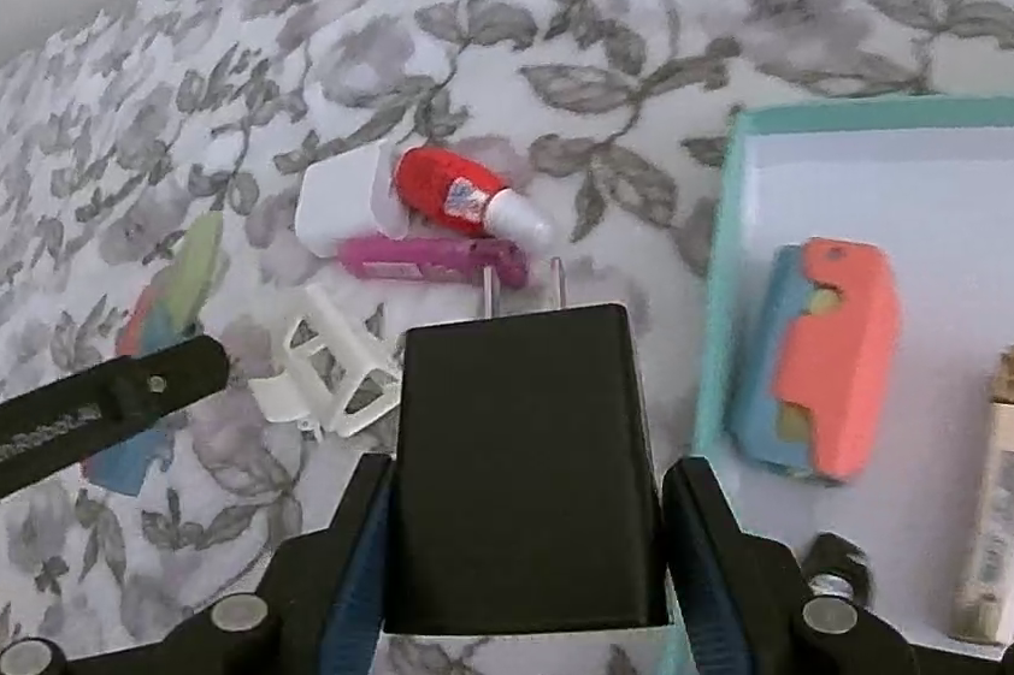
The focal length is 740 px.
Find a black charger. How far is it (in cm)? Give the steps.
Location: (528, 497)
Opposite edges: (395, 479), (652, 464)
Apparent size = √((652 - 395)² + (479 - 464)²) = 257 px
Real size ≈ 3.9 cm
Distance from the camera = focal length · real size / apparent size = 740 · 3.9 / 257 = 11.2 cm
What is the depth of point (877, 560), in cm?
18.3
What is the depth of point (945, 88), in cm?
24.0
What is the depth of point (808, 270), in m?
0.209
